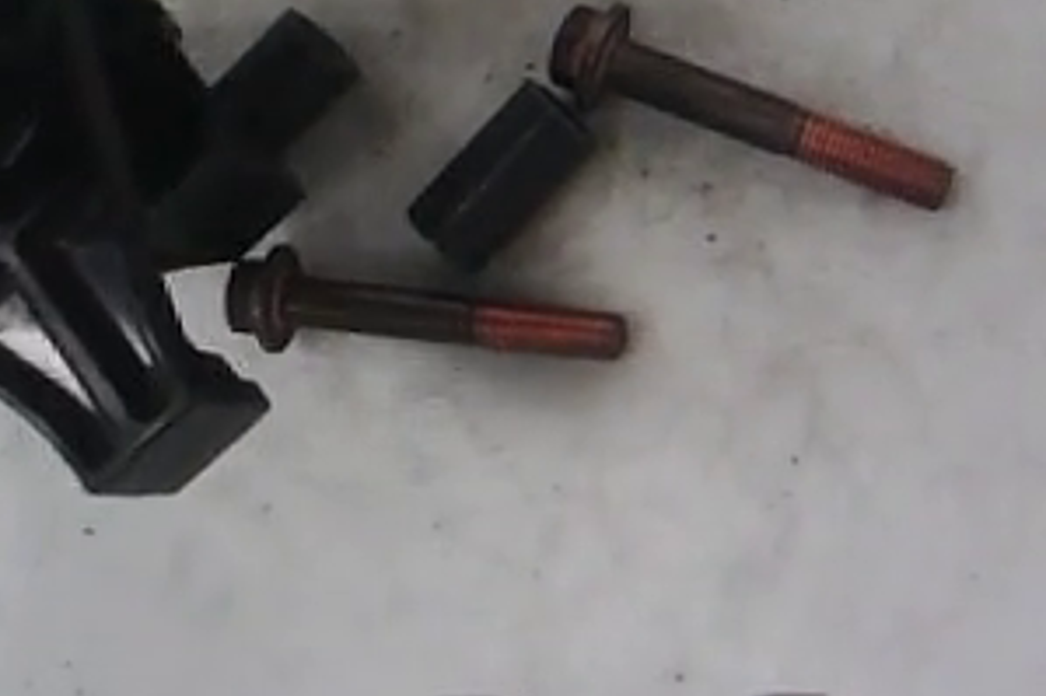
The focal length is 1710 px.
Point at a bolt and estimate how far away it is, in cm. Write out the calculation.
Location: (603, 64)
Endpoints: (554, 41), (930, 154)
Apparent size = sqrt((930 - 554)**2 + (154 - 41)**2) = 393 px
Real size ~ 6.9 cm
Distance = focal length * real size / apparent size = 1710 * 6.9 / 393 = 30.0 cm
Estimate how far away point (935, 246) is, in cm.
30.2
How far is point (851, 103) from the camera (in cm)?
30.5
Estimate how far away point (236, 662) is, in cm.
33.2
